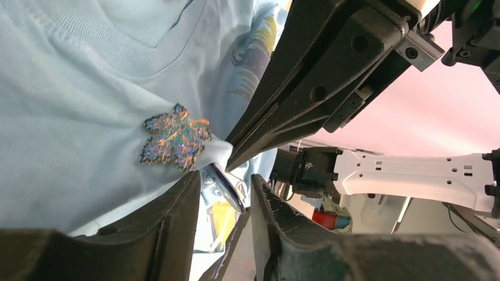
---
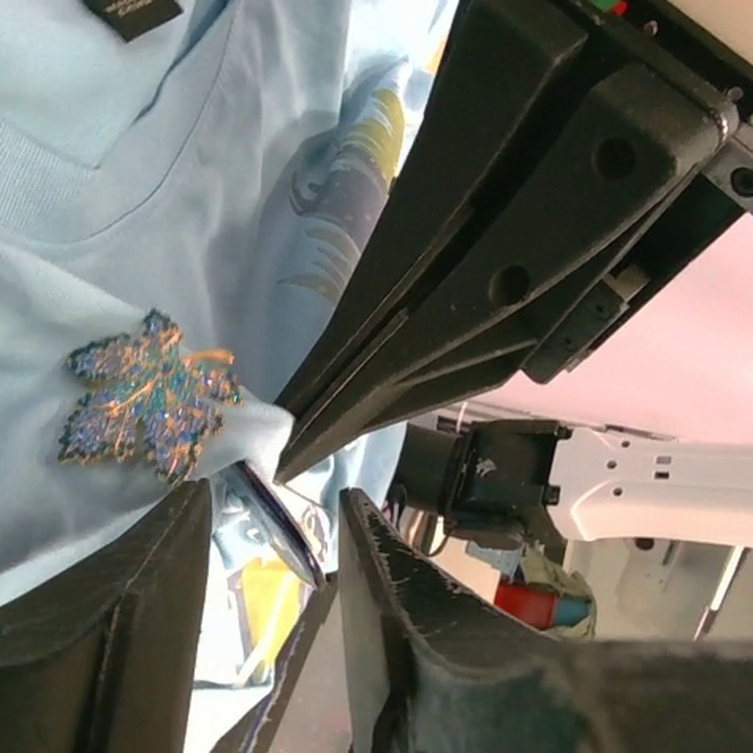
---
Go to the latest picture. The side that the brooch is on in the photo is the left.
